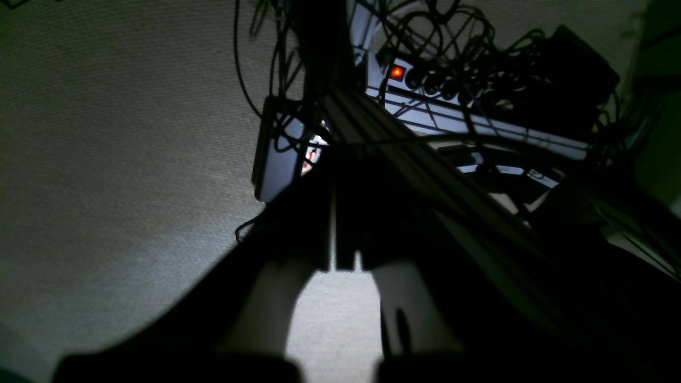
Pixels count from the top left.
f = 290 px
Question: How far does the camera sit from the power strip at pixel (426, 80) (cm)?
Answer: The camera is 54.9 centimeters from the power strip at pixel (426, 80).

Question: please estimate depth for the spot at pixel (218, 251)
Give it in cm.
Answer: Its depth is about 72.5 centimeters.

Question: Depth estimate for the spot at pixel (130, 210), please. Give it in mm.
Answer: It's 629 millimeters away.

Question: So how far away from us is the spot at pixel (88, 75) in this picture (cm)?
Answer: The camera is 49.6 centimeters from the spot at pixel (88, 75).

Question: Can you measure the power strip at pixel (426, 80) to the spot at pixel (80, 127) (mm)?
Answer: About 655 millimeters apart.

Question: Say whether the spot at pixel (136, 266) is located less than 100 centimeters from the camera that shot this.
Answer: yep

